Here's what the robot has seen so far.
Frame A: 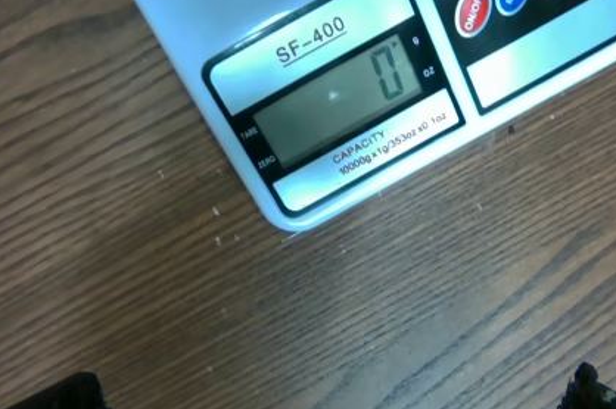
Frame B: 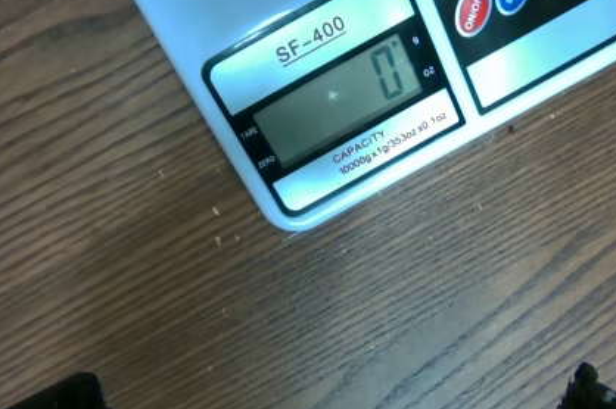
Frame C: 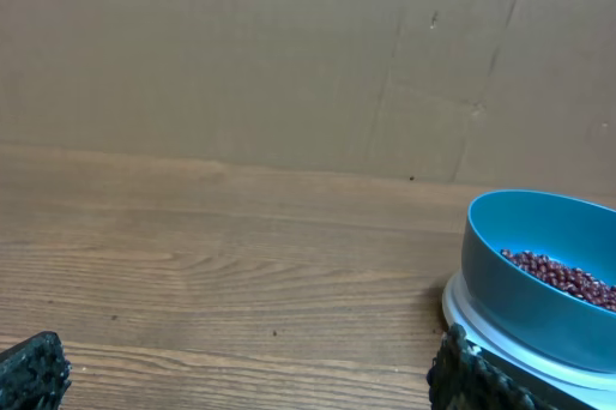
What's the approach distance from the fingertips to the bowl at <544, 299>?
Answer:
about 12.4 centimetres
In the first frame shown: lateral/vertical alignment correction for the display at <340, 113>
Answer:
right 0.0 centimetres; up 3.9 centimetres
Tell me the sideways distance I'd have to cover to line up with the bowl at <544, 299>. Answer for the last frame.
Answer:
right 18.1 centimetres
